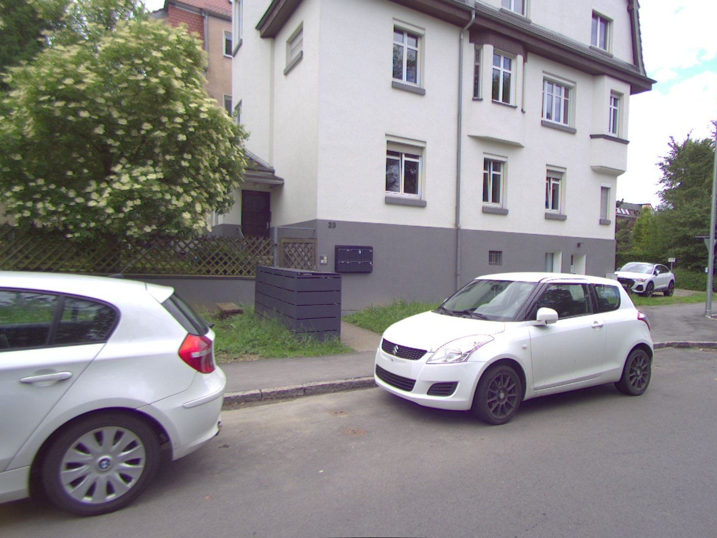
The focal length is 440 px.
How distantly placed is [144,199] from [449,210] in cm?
918

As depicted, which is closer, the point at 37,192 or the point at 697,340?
the point at 37,192

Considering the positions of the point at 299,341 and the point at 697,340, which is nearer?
the point at 299,341

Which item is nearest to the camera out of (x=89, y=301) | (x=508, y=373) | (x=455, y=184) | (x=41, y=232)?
(x=508, y=373)

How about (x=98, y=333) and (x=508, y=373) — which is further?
(x=508, y=373)

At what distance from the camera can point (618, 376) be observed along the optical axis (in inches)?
205

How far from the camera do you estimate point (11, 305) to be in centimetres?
905

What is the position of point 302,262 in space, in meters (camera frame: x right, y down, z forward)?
(-1.46, -0.16, 11.64)

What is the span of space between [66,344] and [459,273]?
42.5ft

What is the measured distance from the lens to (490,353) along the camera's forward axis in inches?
173

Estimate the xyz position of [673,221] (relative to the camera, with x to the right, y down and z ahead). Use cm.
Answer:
(2413, -351, 3279)

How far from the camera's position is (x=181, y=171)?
9008 millimetres

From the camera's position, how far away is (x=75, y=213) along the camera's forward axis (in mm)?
9222

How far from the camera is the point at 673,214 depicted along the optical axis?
2983 cm

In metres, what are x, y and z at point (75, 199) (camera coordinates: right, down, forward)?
(-6.71, -1.58, 10.81)

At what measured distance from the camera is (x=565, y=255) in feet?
56.4

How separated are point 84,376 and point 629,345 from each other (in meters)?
5.83

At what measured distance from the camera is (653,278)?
20.1m

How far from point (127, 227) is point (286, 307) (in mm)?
3524

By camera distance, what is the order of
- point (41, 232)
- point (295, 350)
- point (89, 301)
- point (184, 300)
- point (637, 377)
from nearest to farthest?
point (637, 377) < point (295, 350) < point (41, 232) < point (89, 301) < point (184, 300)

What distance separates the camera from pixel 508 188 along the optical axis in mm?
15674

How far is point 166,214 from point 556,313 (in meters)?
7.35

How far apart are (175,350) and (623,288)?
21.3 metres
